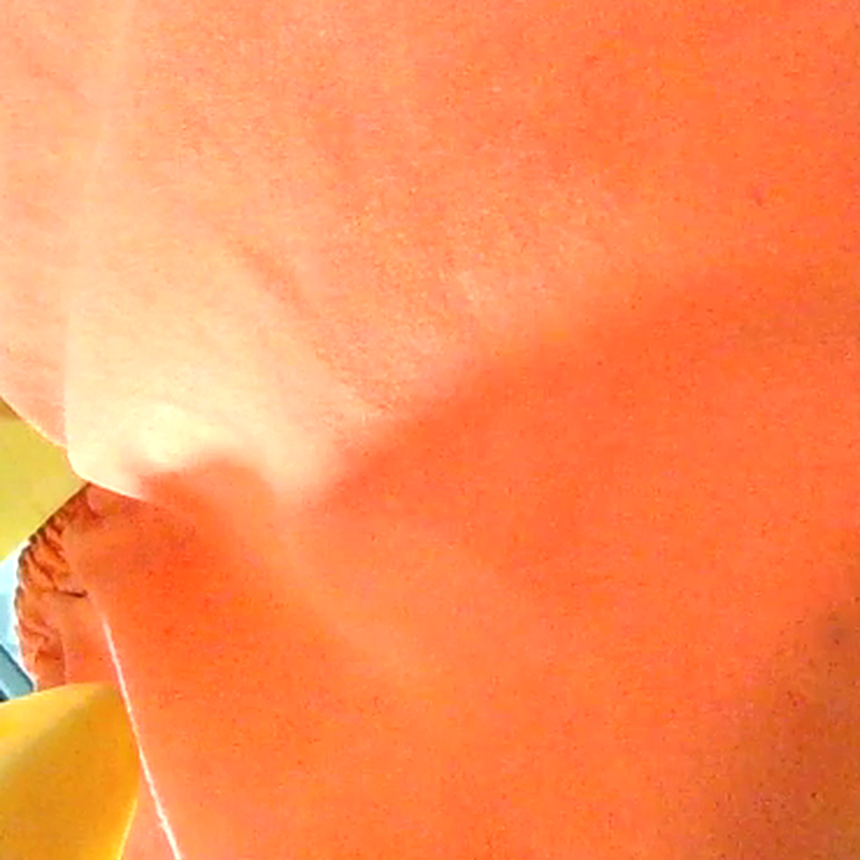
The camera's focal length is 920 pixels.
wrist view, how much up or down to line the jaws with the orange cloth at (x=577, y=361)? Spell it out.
up: thirty-eight millimetres

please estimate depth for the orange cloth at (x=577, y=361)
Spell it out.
eighty-two millimetres

